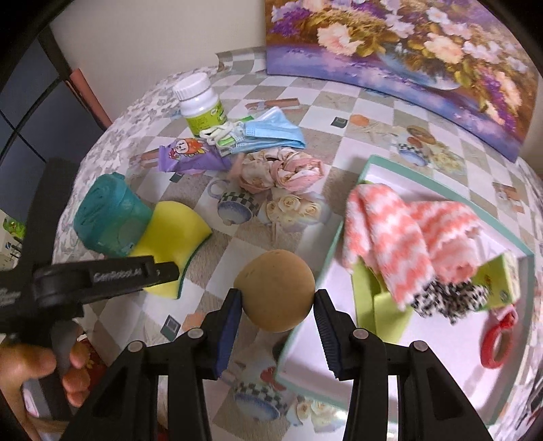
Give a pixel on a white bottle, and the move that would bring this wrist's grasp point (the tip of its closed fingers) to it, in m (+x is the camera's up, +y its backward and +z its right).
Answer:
(200,102), offset (0.216, -0.089, -0.099)

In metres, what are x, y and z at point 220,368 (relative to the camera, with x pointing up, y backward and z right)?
(-0.050, -0.067, -0.021)

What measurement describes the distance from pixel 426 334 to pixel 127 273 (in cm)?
24.4

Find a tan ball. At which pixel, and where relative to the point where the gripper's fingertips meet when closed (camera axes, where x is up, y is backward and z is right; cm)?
(277,292), offset (0.6, 1.3, 0.0)

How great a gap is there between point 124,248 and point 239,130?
0.193 m

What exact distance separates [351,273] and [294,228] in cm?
7.3

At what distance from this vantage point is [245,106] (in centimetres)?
31.2

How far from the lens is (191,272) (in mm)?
206

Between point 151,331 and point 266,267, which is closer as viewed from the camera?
point 266,267

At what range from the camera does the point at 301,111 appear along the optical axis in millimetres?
283

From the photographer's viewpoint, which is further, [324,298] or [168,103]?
[168,103]

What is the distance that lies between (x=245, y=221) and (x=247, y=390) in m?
0.170

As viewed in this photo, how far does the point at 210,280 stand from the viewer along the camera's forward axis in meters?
0.200

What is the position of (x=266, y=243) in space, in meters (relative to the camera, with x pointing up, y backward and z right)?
(-0.005, -0.206, -0.008)

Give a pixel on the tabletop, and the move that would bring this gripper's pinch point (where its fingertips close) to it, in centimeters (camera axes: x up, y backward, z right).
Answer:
(305, 102), offset (26.6, -16.3, 5.1)

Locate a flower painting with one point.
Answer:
[407,44]

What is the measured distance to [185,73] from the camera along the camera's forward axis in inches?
19.03

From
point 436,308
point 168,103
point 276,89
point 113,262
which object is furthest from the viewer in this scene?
point 168,103

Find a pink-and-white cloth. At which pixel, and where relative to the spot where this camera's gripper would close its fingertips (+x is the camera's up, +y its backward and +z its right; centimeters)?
[390,237], offset (3.7, -1.0, 8.5)

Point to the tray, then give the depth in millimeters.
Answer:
[370,163], 198 millimeters

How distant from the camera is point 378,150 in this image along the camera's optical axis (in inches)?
9.15

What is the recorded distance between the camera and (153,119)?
367 mm

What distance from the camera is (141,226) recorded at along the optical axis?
195 millimetres
